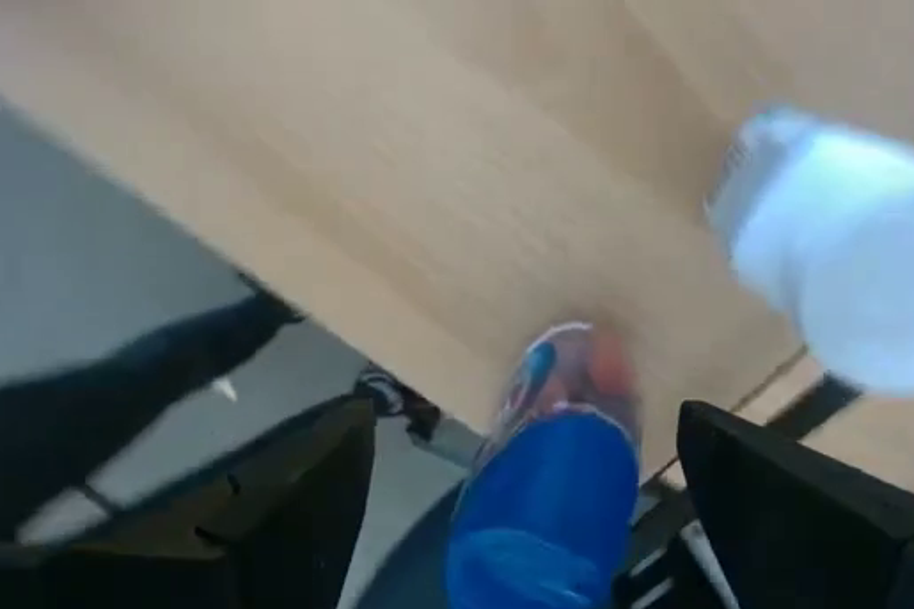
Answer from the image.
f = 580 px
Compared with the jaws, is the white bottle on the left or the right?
Right.
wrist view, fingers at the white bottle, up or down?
Up.
